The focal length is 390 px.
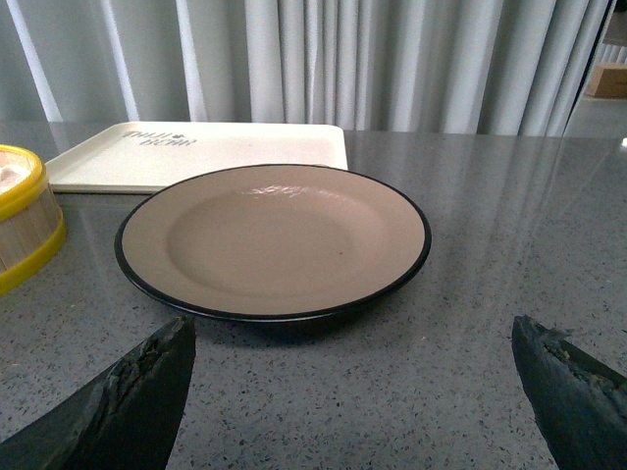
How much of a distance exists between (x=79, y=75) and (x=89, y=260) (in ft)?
1.79

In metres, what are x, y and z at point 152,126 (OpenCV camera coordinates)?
(-0.285, -0.193, 0.691)

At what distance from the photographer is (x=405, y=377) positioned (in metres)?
0.23

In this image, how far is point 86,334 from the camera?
0.25 meters

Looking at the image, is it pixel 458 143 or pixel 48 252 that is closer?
pixel 48 252

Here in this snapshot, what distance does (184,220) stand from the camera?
31.6 cm

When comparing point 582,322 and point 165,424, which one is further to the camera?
point 582,322

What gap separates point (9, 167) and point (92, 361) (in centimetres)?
24.0

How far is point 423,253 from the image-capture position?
254mm

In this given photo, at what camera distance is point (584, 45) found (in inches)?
23.22

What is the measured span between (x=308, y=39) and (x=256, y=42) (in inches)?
3.36

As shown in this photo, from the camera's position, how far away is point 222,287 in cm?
27.0

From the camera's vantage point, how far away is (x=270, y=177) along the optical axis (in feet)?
1.24

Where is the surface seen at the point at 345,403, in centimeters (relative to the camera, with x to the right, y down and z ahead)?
(1.8, 9.1, 21.0)

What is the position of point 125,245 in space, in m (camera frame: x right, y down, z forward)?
(-0.125, 0.007, 0.257)

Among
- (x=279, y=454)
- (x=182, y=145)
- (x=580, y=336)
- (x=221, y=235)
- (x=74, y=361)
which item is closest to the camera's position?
(x=279, y=454)

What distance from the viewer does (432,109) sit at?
69.8 cm

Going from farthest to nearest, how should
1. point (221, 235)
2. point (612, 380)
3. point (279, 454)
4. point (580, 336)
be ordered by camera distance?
point (221, 235)
point (580, 336)
point (279, 454)
point (612, 380)

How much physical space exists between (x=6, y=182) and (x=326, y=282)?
1.003 ft

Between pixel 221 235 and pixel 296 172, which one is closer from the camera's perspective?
pixel 221 235

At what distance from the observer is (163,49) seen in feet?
2.23

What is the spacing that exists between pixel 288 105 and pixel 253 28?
0.428 ft

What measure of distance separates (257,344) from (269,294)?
35 millimetres
